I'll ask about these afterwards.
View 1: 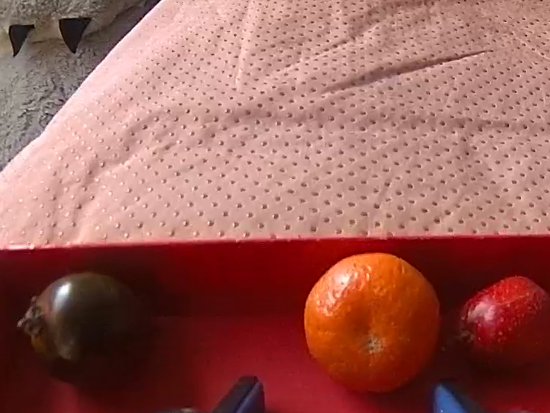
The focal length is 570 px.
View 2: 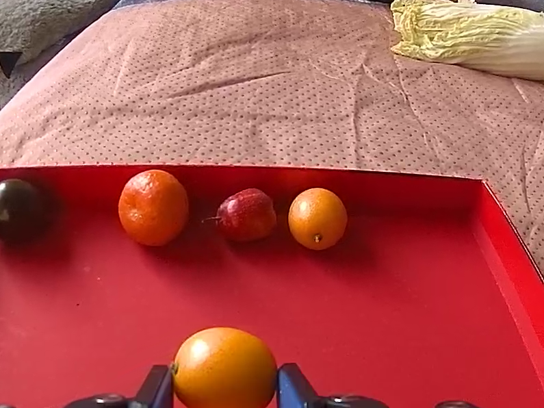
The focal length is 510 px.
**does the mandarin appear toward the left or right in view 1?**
right

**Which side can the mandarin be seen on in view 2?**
left

